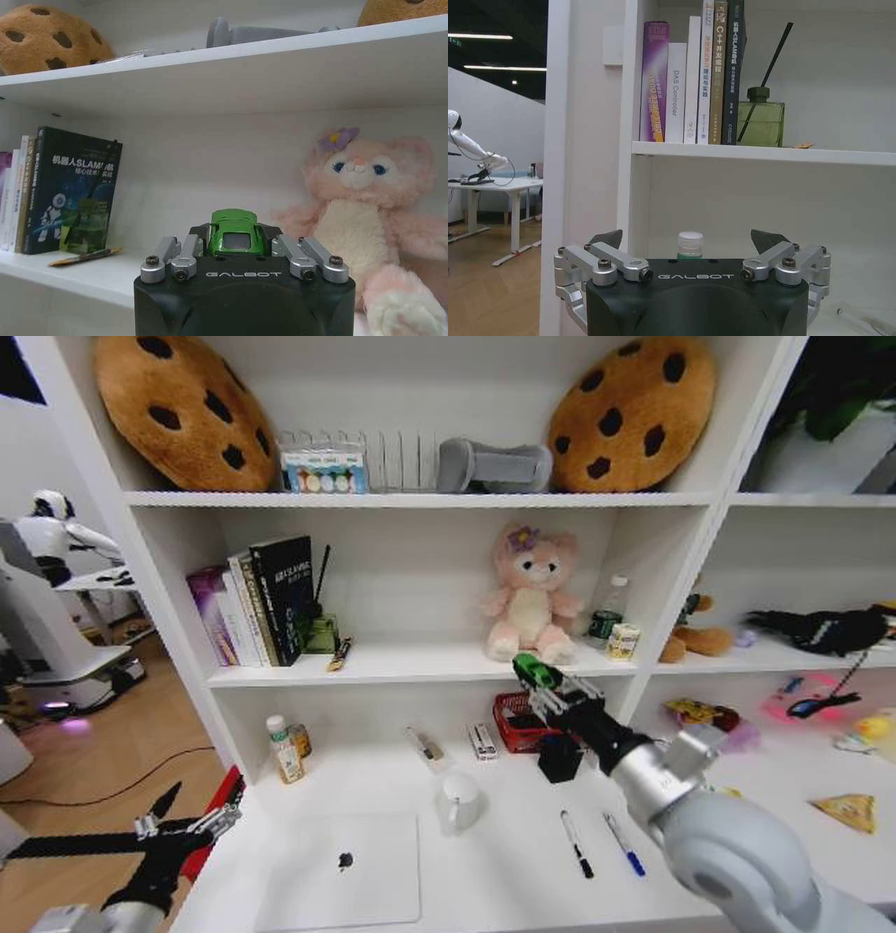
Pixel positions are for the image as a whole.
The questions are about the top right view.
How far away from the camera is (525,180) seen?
3.232m

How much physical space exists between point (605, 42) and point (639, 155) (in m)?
0.334

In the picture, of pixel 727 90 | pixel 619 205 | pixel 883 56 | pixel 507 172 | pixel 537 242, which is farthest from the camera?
pixel 507 172

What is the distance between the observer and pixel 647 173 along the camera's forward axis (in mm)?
591

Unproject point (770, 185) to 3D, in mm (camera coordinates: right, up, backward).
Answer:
(226, -31, -632)

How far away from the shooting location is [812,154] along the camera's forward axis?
392 mm

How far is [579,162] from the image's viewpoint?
0.660 metres

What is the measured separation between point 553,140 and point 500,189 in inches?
90.07

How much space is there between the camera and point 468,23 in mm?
5072

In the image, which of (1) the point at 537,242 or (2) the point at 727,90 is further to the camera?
(1) the point at 537,242

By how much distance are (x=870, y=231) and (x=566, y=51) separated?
2.654 feet

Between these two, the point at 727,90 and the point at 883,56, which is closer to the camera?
the point at 727,90

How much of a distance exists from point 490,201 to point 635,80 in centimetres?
409.6

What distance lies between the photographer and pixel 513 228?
2659 millimetres

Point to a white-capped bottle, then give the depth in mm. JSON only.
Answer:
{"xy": [690, 245], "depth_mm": 425}

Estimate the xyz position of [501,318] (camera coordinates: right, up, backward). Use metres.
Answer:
(-1.069, -0.919, -1.727)

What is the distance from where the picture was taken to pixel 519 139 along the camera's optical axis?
14.491ft

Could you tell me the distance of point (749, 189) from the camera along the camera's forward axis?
2.082ft
